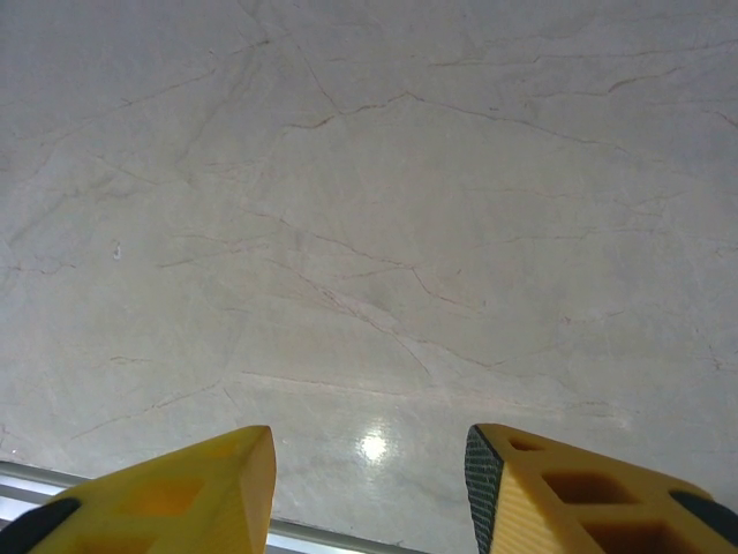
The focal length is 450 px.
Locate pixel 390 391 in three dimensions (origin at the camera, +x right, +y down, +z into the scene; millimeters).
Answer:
(15, 62, 247)

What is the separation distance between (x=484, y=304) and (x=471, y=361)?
31 mm

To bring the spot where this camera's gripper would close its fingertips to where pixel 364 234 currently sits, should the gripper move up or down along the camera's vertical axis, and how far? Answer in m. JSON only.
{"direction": "up", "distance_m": 0.058}

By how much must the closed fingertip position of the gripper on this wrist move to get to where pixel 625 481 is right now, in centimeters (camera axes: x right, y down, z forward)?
(3.7, -0.5, -2.7)

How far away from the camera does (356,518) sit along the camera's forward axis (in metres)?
0.26

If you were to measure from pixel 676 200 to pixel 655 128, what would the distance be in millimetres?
32

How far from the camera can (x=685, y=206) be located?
19.5 centimetres

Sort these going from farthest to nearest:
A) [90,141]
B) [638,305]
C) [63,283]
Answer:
[63,283] → [90,141] → [638,305]

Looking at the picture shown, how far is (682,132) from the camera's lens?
0.630 ft

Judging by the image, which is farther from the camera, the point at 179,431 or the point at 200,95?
the point at 179,431

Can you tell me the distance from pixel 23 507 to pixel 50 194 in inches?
9.63

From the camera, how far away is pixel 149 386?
0.30 meters

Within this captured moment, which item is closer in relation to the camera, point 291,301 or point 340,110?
point 340,110

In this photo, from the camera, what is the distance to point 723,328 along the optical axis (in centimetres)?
19.7

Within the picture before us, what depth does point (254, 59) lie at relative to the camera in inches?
9.60

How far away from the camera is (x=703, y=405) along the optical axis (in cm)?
20.3

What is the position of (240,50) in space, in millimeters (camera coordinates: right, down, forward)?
(-67, -124, 245)

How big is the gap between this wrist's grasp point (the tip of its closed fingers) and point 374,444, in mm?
172

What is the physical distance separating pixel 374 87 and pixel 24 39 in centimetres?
23.6

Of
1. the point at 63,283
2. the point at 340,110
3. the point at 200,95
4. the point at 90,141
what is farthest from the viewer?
the point at 63,283

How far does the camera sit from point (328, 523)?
0.27 metres

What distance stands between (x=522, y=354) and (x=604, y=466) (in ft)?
0.52

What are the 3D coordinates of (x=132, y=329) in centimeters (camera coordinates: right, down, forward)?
(-15.1, 3.3, 29.3)

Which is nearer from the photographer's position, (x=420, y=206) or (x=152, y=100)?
(x=420, y=206)

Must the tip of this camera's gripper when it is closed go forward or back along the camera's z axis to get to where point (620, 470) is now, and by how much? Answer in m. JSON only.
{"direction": "back", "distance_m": 0.024}

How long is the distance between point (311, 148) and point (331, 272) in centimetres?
6.7

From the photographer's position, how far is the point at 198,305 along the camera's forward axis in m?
0.28
